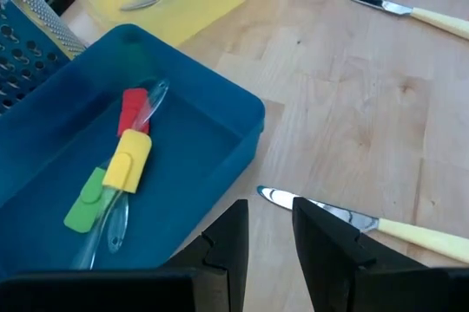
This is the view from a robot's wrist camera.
<question>Which direction and how far sideways to align the fingertips with the metal blade at (x=280, y=198)?</question>
<answer>About 25 mm to the right, I think.</answer>
<question>In gripper-forward terms, how far away is the metal blade at (x=280, y=198) from the tips?</question>
<answer>The metal blade at (x=280, y=198): 131 mm.</answer>
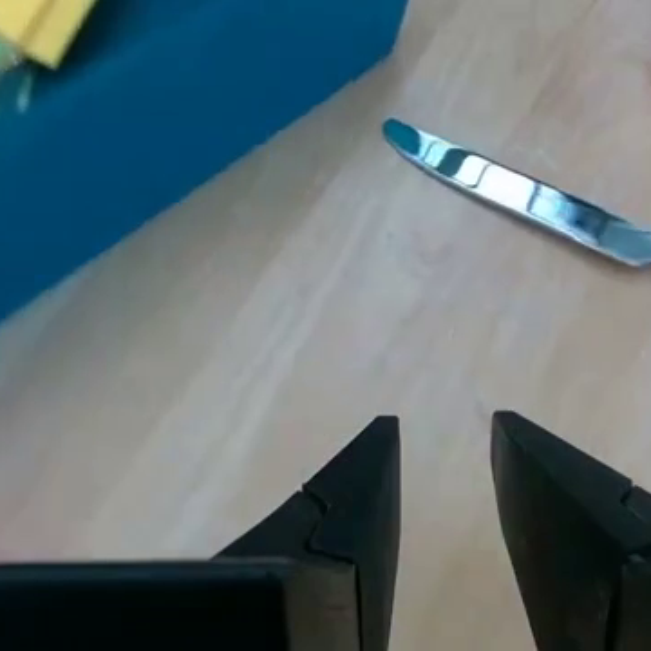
<question>Which direction and how far sideways to align the fingertips with the metal blade?</question>
<answer>About 46 mm to the right, I think.</answer>
<question>In gripper-forward terms, how far away is the metal blade from the tips?</question>
<answer>The metal blade: 105 mm.</answer>
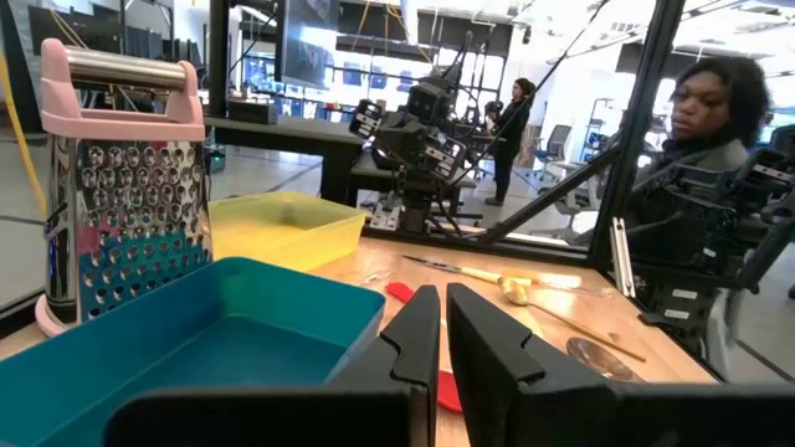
<question>Which direction and how far sideways to align the fingertips with the blue tray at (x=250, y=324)?</question>
<answer>About 173 mm to the left, I think.</answer>
<question>In gripper-forward terms, how far away is the blue tray from the tips?</question>
<answer>The blue tray: 274 mm.</answer>
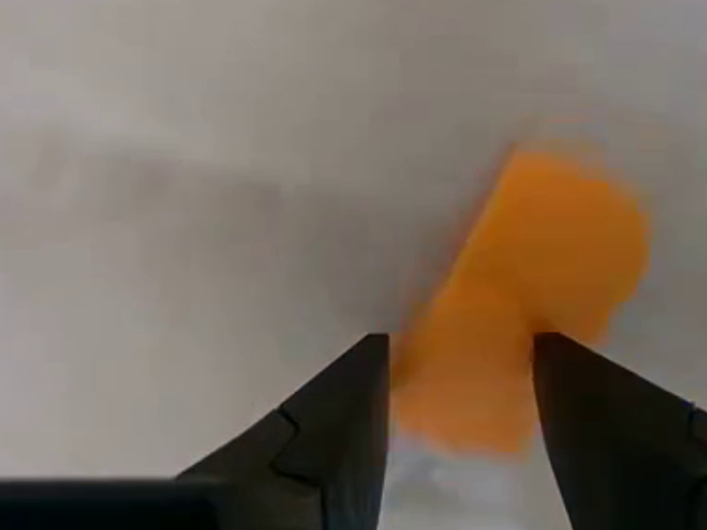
<question>Which direction and how far sideways to align the fingertips with the orange spatula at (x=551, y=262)?</question>
<answer>About 16 mm to the right, I think.</answer>
<question>In gripper-forward terms, how far away is the orange spatula from the tips?</question>
<answer>The orange spatula: 5 mm.</answer>
